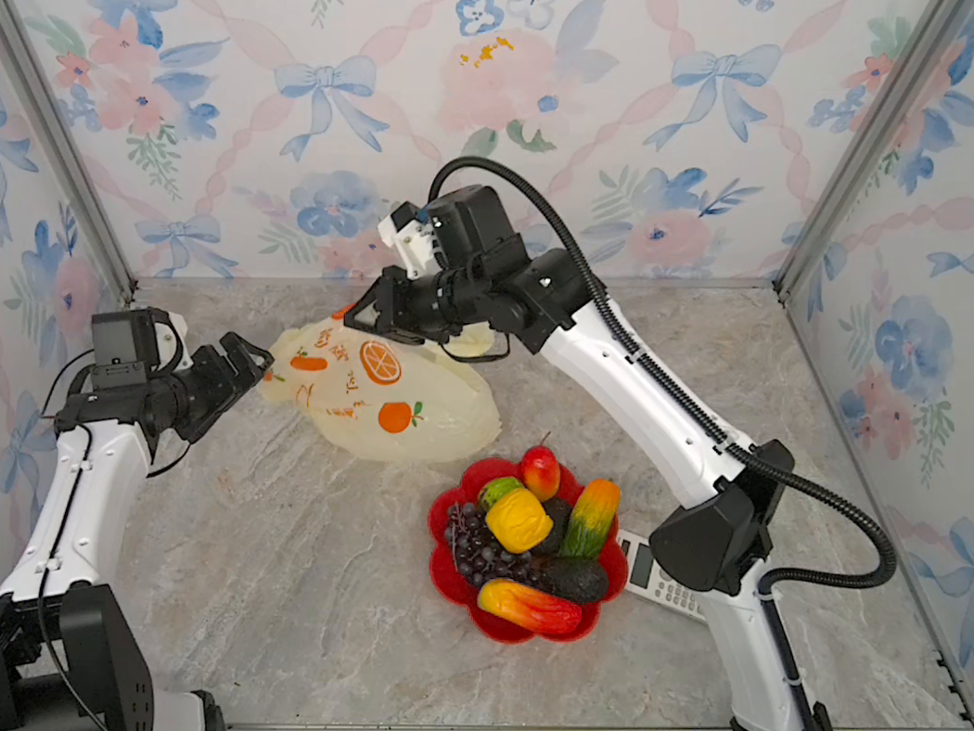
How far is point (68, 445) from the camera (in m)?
0.559
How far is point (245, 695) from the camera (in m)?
0.809
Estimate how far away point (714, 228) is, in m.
1.212
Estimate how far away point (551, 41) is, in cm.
95.8
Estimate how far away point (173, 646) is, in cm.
84.6
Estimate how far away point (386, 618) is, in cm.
87.2
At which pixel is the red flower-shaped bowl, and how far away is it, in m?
(445, 577), 0.866 m
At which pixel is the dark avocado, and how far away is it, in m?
(580, 578), 0.829 m
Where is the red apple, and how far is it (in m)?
(542, 468), 0.923 m
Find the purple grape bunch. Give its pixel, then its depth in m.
(476, 550), 0.883 m
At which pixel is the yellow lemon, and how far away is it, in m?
(519, 522), 0.833 m
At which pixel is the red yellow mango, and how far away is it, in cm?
(519, 603), 81.0 cm
